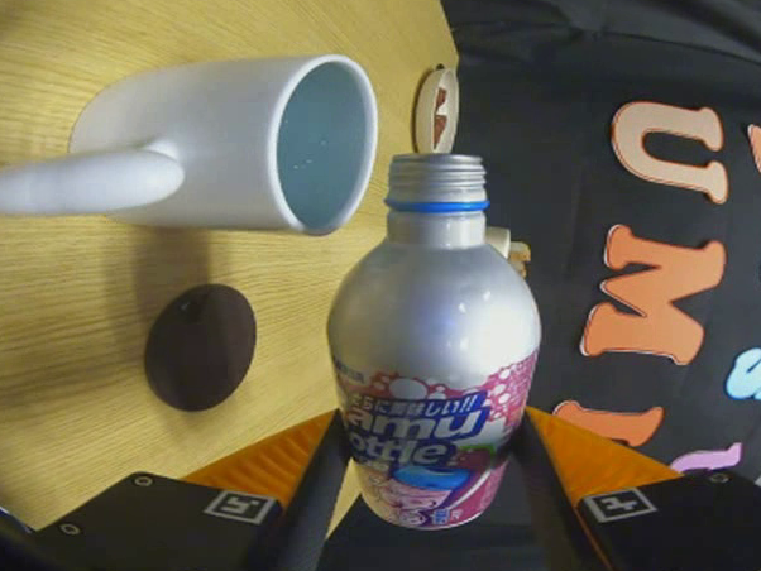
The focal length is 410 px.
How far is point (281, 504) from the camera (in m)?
0.074
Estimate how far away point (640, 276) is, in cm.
68.0
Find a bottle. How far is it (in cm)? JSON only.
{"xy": [435, 312], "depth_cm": 10.1}
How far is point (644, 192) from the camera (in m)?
0.662
